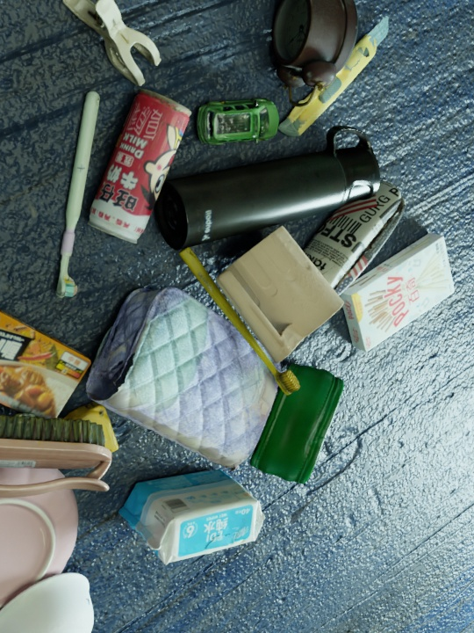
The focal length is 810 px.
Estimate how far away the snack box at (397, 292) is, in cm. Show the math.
Endpoints: (347, 325), (448, 256)
Real span ≈ 15.1 cm
Span in pixels = sqrt((448 - 347)^2 + (325 - 256)^2) = 122 px
Distance from the camera = focal length * real span / span in pixels = 810 * 15.1 / 122 = 100.3 cm
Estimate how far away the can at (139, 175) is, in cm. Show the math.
Endpoints: (167, 97), (111, 235)
Real span ≈ 13.8 cm
Span in pixels = sqrt((167 - 111)^2 + (235 - 97)^2) = 149 px
Distance from the camera = focal length * real span / span in pixels = 810 * 13.8 / 149 = 75.0 cm
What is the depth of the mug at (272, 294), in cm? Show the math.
Endpoints: (246, 251), (312, 333)
Real span ≈ 10.6 cm
Span in pixels = sqrt((312 - 246)^2 + (333 - 251)^2) = 105 px
Distance from the camera = focal length * real span / span in pixels = 810 * 10.6 / 105 = 81.8 cm
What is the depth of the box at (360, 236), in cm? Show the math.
Endpoints: (396, 186), (324, 278)
Real span ≈ 13.2 cm
Span in pixels = sqrt((396 - 324)^2 + (278 - 186)^2) = 117 px
Distance from the camera = focal length * real span / span in pixels = 810 * 13.2 / 117 = 91.4 cm
